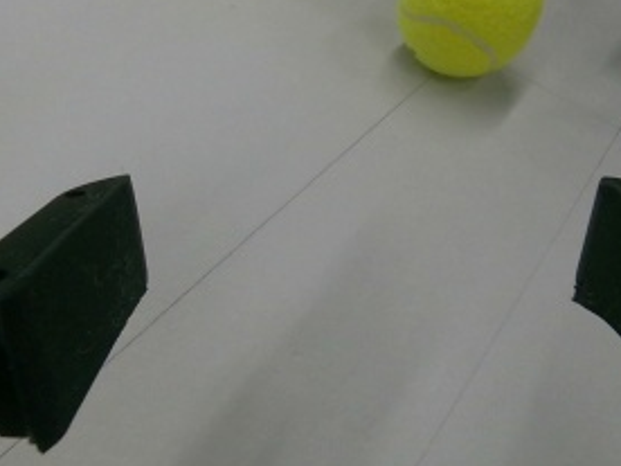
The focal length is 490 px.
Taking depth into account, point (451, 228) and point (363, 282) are 46 mm apart.
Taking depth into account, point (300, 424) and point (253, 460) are 17 mm apart.
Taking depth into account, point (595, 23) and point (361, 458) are 307 mm apart.
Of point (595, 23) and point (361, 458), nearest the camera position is point (361, 458).
